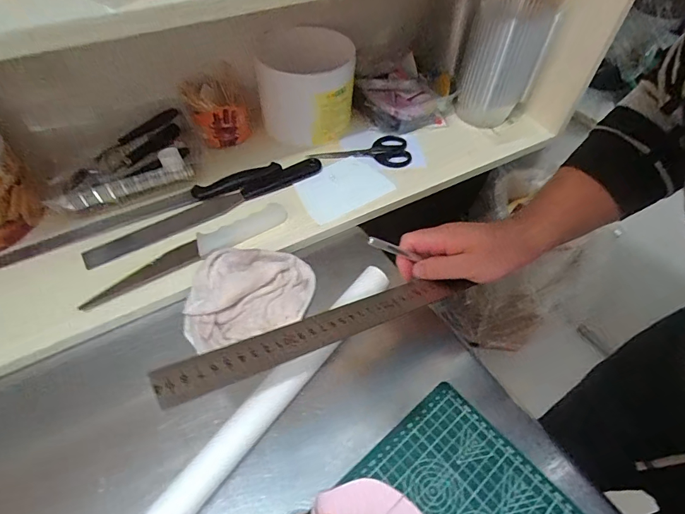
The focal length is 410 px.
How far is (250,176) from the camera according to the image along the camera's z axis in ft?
1.857

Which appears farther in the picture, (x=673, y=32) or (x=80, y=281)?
(x=673, y=32)

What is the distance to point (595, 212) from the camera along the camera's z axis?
0.389 meters

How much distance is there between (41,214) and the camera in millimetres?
493

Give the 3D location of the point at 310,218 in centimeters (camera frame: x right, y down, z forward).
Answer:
(-4.2, -5.1, 53.2)

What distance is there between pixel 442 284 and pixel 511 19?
1.500 feet

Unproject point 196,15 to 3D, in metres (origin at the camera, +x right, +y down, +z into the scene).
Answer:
(-0.113, -0.186, 0.313)

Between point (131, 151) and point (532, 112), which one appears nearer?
point (131, 151)

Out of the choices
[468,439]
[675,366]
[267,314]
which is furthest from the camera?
[675,366]

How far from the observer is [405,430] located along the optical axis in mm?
384

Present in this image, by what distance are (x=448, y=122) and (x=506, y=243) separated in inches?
13.66

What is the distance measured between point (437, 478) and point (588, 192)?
0.299 metres

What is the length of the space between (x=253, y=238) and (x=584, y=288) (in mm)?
887

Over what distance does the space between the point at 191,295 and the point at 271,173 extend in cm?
21.3

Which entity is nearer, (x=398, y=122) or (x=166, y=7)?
(x=166, y=7)

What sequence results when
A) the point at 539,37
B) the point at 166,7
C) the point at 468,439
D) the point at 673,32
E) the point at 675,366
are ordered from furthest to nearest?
1. the point at 673,32
2. the point at 539,37
3. the point at 675,366
4. the point at 468,439
5. the point at 166,7

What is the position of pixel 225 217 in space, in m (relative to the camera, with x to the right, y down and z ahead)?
(-0.150, -0.051, 0.519)

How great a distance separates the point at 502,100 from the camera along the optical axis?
25.30 inches

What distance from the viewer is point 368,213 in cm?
54.7

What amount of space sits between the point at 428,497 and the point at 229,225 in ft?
1.190

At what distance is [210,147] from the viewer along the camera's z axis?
604mm

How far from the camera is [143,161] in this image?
0.546m

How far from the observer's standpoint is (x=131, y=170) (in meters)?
0.537
